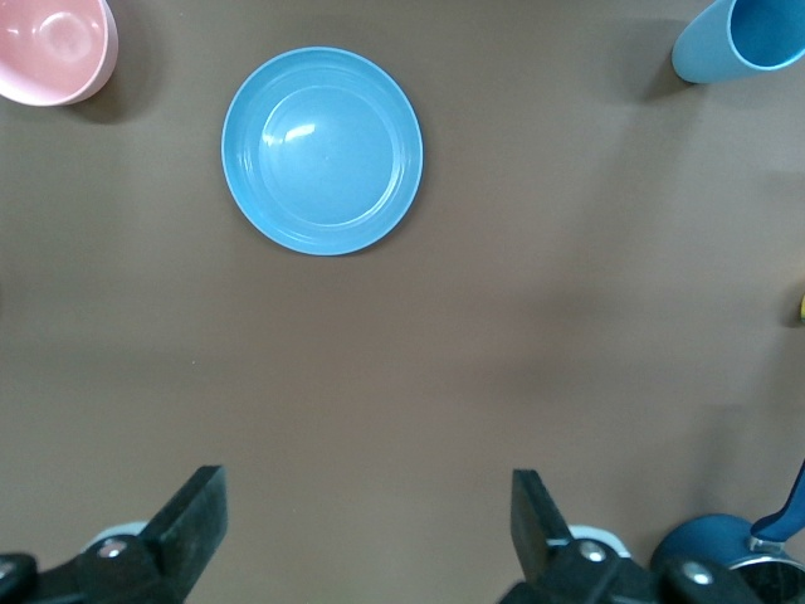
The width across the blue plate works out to 20.1 cm.
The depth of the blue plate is 49.9 cm.
